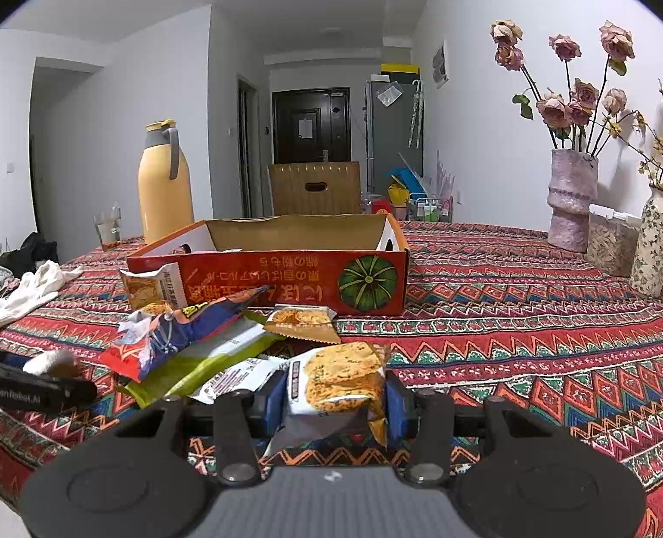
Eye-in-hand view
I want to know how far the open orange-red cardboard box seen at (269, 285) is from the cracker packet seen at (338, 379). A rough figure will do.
I get 214 millimetres.
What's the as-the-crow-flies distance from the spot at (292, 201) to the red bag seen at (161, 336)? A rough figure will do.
Roughly 1155 millimetres.
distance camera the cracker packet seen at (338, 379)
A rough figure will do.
Estimated at 122 millimetres.
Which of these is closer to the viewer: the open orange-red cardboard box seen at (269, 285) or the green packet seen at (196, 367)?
The closer one is the green packet.
